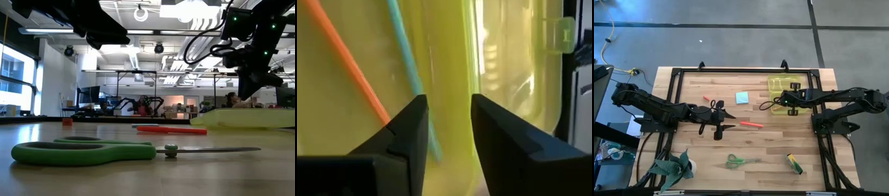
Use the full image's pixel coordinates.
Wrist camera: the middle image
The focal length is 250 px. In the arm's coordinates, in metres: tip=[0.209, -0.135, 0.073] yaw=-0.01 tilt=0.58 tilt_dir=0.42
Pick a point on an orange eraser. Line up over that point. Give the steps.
Orange eraser: at (398, 31)
Going straight down, the gripper lands at: (384, 73)
Error right in the picture ≈ 0.011 m
Error up in the picture ≈ 0.031 m
Picture right, in the arm's axes = (cos(yaw), sin(yaw)) = (cos(-0.01), sin(-0.01)) = (1.000, -0.010)
Picture up, in the arm's axes = (-sin(yaw), cos(yaw)) = (0.010, 1.000)
Move = error right × picture right + error up × picture up = 0.011 × (1.000, -0.010) + 0.031 × (0.010, 1.000) = (0.011, 0.031) m
Target = tip + move = (0.209, -0.135) + (0.011, 0.031) = (0.220, -0.104) m
Length of the move = √(0.011² + 0.031²) = 0.033 m
Lined up before moving (within 0.02 m)? 0.033 ≥ 0.02, so no
